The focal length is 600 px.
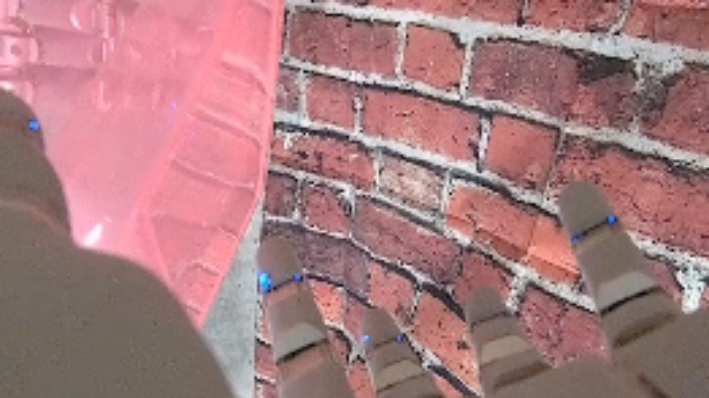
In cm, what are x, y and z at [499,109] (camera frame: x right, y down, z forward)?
(14.9, -8.3, 63.9)

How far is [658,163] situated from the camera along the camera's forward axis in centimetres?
51.4

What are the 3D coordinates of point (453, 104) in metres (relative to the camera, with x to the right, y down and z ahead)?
(0.108, -0.094, 0.681)

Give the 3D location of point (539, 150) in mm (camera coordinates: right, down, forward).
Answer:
(182, -42, 603)

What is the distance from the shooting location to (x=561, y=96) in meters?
0.584

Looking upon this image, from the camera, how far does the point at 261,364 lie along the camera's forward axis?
1.015m

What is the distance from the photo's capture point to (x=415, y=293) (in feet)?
2.448

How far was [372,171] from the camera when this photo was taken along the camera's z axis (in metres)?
0.782

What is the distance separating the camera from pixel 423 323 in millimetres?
731

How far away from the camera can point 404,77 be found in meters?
0.726

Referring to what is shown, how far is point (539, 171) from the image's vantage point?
1.977 feet

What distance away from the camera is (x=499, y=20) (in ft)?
2.063
